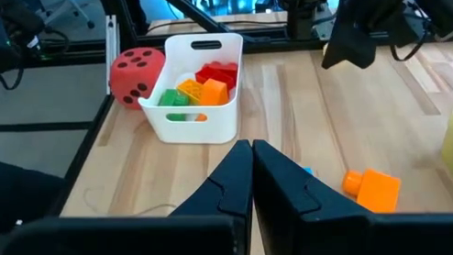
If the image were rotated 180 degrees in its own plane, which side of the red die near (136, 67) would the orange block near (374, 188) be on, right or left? Left.
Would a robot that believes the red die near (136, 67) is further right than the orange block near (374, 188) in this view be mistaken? Yes.
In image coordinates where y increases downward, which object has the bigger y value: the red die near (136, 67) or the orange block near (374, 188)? The orange block.
